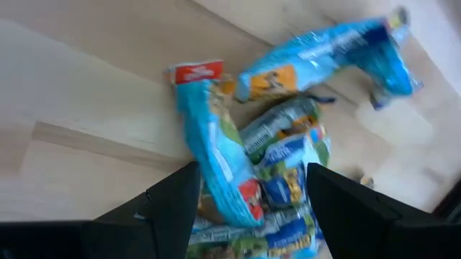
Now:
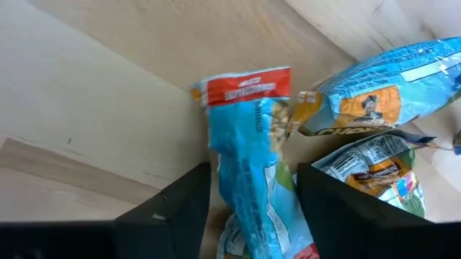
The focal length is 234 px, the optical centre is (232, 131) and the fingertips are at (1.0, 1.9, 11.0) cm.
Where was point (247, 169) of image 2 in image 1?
[195, 126]
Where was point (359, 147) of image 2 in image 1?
[283, 108]
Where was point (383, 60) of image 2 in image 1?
[284, 47]
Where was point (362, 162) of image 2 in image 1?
[285, 119]
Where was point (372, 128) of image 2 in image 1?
[280, 94]
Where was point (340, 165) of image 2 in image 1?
[269, 122]
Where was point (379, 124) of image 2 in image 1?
[282, 91]
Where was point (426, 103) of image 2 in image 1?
[317, 73]
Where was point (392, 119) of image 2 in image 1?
[291, 87]
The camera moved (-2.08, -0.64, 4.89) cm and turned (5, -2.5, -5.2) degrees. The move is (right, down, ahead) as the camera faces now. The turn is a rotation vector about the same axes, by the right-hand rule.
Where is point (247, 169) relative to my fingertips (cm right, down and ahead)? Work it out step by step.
Match in image 1: (195, 126)
Lens distortion: small
Corrected for the turn = (195, 126) rotated by (-5, 2.5, 5.2) degrees = (205, 144)
Parallax in x = 205 - 247 = -42 px
Pixels from centre = 205 - 232 = -27 px
Depth = (focal length · move right - pixels from centre · move ahead) / parallax = (234 · (-2.08) - (-27) · 4.89) / (-42) = (-486.72 - (-132.03)) / (-42) = -354.69 / (-42) = 8.4 cm
Right of the camera = (x - centre x) · depth / focal length = (247 - 232) · 8.4 / 234 = 0.5 cm
Down from the camera = (y - centre y) · depth / focal length = (169 - 131) · 8.4 / 234 = 1.4 cm
From the fingertips = (right, down, depth) - fingertips = (0.5, 1.4, 8.4) - (1.0, 1.9, 11.0) = (-0.5, -0.5, -2.6) cm
Between the fingers? maybe
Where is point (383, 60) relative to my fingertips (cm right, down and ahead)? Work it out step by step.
Match in image 1: (284, 47)
Lens distortion: small
Corrected for the turn = (284, 47) rotated by (-5, 2.5, 5.2) degrees = (300, 74)
Parallax in x = 300 - 383 = -83 px
Pixels from centre = 300 - 232 = 68 px
Depth = (focal length · move right - pixels from centre · move ahead) / parallax = (234 · (-2.08) - 68 · 4.89) / (-83) = (-486.72 - 332.52) / (-83) = -819.24 / (-83) = 9.9 cm
Right of the camera = (x - centre x) · depth / focal length = (383 - 232) · 9.9 / 234 = 6.4 cm
Down from the camera = (y - centre y) · depth / focal length = (60 - 131) · 9.9 / 234 = -3.0 cm
From the fingertips = (right, down, depth) - fingertips = (6.4, -3.0, 9.9) - (1.0, 1.9, 11.0) = (5.4, -4.9, -1.1) cm
Between the fingers? no
